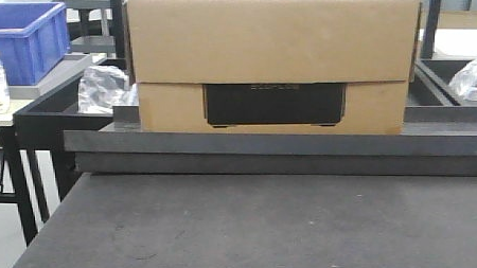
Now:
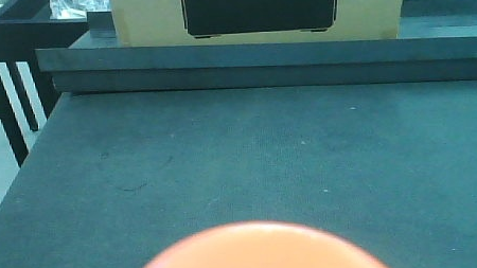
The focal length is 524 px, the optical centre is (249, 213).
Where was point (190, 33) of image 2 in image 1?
[208, 122]
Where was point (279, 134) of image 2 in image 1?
[288, 214]
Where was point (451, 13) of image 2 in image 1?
[450, 120]
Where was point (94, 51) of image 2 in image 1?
[118, 134]
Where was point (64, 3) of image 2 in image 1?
[91, 101]
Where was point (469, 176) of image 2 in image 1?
[475, 259]
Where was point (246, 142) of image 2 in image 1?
[256, 220]
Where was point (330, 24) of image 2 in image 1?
[338, 120]
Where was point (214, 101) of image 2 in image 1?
[227, 184]
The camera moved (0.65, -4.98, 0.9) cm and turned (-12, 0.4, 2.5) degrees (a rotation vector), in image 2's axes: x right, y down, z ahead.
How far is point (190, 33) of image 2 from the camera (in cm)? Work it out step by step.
Same point in image 1: (208, 122)
Lens distortion: small
Corrected for the turn = (208, 122) rotated by (12, -0.4, -2.5) degrees = (195, 5)
Disparity in y = 5 - 33 = -28 px
Pixels from centre = 5 - 213 = -208 px
Depth = (focal length · move down - pixels from centre · move ahead) / disparity = (524 · (-4.98) - (-208) · 0.9) / (-28) = (-2609.52 - (-187.2)) / (-28) = -2422.32 / (-28) = 86.5 cm
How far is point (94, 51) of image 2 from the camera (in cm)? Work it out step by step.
Same point in image 1: (118, 134)
Lens distortion: small
Corrected for the turn = (118, 134) rotated by (12, -0.4, -2.5) degrees = (101, 22)
Disparity in y = 22 - 51 = -29 px
Pixels from centre = 22 - 213 = -191 px
Depth = (focal length · move down - pixels from centre · move ahead) / disparity = (524 · (-4.98) - (-191) · 0.9) / (-29) = (-2609.52 - (-171.9)) / (-29) = -2437.62 / (-29) = 84.1 cm
